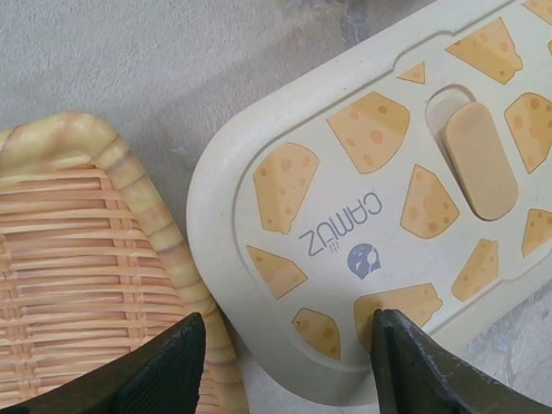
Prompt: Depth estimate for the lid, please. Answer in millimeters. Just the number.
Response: 152

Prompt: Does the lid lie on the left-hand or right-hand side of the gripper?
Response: right

